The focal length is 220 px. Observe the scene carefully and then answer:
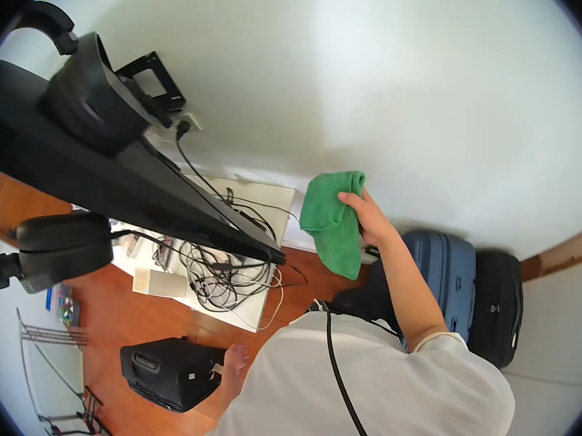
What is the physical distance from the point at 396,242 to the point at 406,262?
0.136ft

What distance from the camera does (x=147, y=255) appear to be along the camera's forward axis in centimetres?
72.3

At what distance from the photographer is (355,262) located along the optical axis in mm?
458

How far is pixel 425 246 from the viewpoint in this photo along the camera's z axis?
638 mm

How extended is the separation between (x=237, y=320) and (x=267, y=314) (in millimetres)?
99

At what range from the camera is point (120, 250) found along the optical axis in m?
0.728

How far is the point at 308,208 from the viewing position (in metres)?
0.472

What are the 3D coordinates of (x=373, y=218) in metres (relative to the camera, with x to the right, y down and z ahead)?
(0.144, 0.000, 0.372)

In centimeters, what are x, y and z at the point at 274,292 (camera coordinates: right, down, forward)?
(-5.0, 22.6, 64.9)

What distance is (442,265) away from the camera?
60.0cm

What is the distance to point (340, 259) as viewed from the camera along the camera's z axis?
45.6 centimetres

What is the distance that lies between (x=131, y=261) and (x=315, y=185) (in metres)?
0.793

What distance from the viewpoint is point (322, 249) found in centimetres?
47.0

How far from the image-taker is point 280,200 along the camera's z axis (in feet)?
2.407

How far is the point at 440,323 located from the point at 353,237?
0.819 ft

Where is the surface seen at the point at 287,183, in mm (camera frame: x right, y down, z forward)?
(-12, -111, 724)
